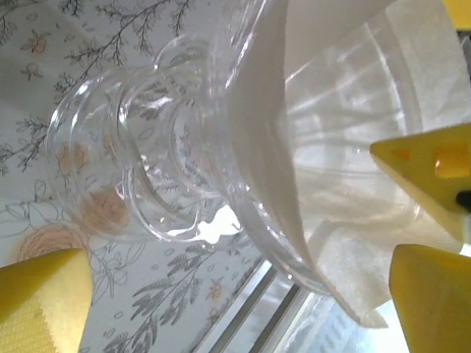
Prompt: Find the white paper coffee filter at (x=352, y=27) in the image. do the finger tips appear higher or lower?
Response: lower

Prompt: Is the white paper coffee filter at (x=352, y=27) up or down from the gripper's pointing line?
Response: up

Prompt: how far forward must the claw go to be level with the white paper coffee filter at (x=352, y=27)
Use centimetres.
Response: 7.6

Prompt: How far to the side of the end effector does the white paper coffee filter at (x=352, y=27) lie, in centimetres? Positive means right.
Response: 4.2

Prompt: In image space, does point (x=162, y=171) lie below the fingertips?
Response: no

